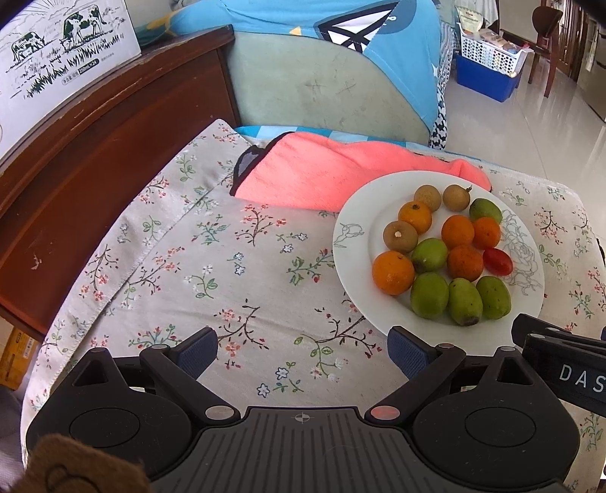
point (x=345, y=197) camera distance (mm): 270
point (x=238, y=39) or point (x=469, y=104) farther away: point (x=469, y=104)
extra depth of point (x=513, y=120) over point (x=206, y=372) (mm): 826
point (x=245, y=332) vs point (x=189, y=162) nearer camera: point (x=245, y=332)
3D distance between point (x=513, y=120) and point (x=345, y=197) (mm): 1450
point (x=206, y=372) to point (x=238, y=39) dist (mm): 444
